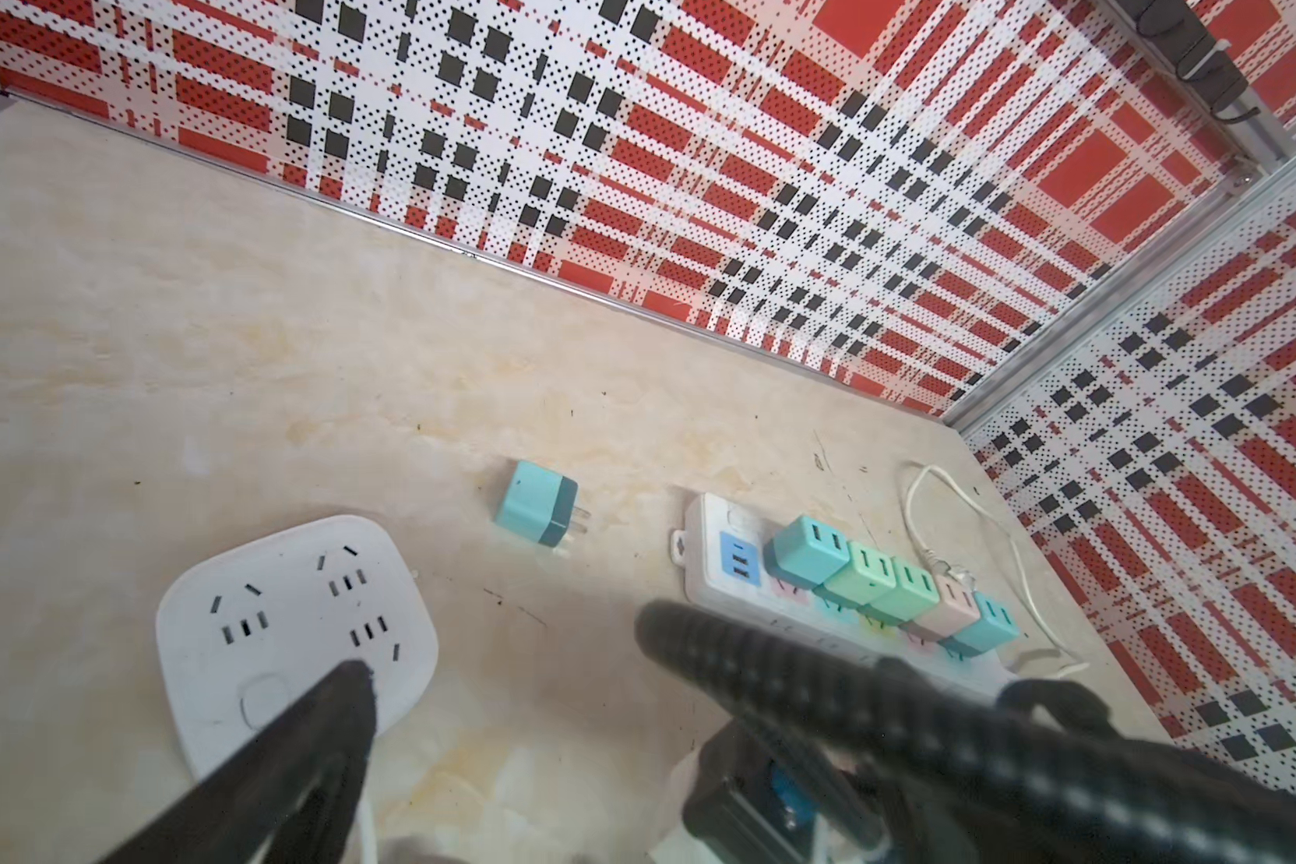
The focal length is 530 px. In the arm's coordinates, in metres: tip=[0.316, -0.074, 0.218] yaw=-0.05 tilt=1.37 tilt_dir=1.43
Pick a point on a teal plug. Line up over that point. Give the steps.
Teal plug: at (538, 505)
Going straight down, the gripper lands at: (615, 694)
Gap right in the image ≈ 0.029 m (measured in the arm's xy plane; from this camera angle, the point appears left of the landing spot)
Gap up in the image ≈ 0.180 m
Image right, in the arm's axes = (cos(yaw), sin(yaw)) = (cos(-0.05), sin(-0.05)) = (0.999, -0.050)
Image up, in the arm's axes = (-sin(yaw), cos(yaw)) = (0.050, 0.999)
Move = gap right × image right + gap up × image up = 0.029 × (0.999, -0.050) + 0.180 × (0.050, 0.999) = (0.038, 0.178) m
Goal = tip + move = (0.316, -0.074) + (0.038, 0.178) = (0.354, 0.104) m
Length of the move = √(0.038² + 0.178²) = 0.182 m
Already lined up (within 0.02 m)? 0.182 ≥ 0.02, so no
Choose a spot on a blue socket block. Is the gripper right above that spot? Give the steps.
Blue socket block: at (808, 554)
Going straight down, the gripper lands at: (615, 694)
Gap right in the image ≈ 0.217 m
Gap up in the image ≈ 0.178 m
Image right, in the arm's axes = (cos(yaw), sin(yaw)) = (cos(-0.05), sin(-0.05)) = (0.999, -0.050)
Image up, in the arm's axes = (-sin(yaw), cos(yaw)) = (0.050, 0.999)
Move = gap right × image right + gap up × image up = 0.217 × (0.999, -0.050) + 0.178 × (0.050, 0.999) = (0.226, 0.167) m
Goal = tip + move = (0.316, -0.074) + (0.226, 0.167) = (0.542, 0.093) m
Length of the move = √(0.226² + 0.167²) = 0.281 m
Lined up (within 0.02 m)? 0.281 ≥ 0.02, so no
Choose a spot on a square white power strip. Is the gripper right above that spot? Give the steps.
Square white power strip: at (309, 599)
Going straight down, the gripper lands at: (615, 694)
Gap right in the image ≈ -0.073 m
Gap up in the image ≈ 0.091 m
Image right, in the arm's axes = (cos(yaw), sin(yaw)) = (cos(-0.05), sin(-0.05)) = (0.999, -0.050)
Image up, in the arm's axes = (-sin(yaw), cos(yaw)) = (0.050, 0.999)
Move = gap right × image right + gap up × image up = -0.073 × (0.999, -0.050) + 0.091 × (0.050, 0.999) = (-0.068, 0.095) m
Goal = tip + move = (0.316, -0.074) + (-0.068, 0.095) = (0.248, 0.021) m
Length of the move = √((-0.068)² + 0.095²) = 0.117 m
Lined up (within 0.02 m)? 0.117 ≥ 0.02, so no
